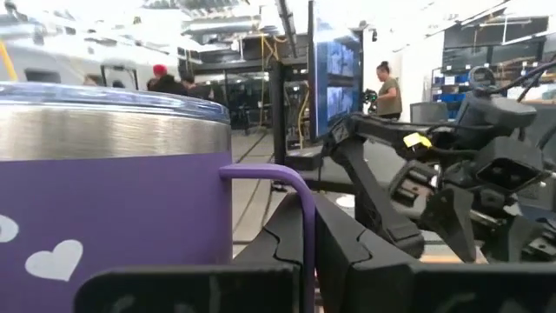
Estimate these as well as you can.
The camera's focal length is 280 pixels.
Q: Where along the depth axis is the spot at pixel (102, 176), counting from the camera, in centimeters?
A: 7.5 centimeters
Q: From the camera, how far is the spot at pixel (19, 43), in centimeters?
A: 403.7 centimeters
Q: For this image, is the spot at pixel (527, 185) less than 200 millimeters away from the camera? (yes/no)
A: no
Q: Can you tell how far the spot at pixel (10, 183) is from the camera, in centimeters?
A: 6.9 centimeters
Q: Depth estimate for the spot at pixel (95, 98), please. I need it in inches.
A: 3.0 inches
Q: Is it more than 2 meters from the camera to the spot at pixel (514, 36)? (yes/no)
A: yes
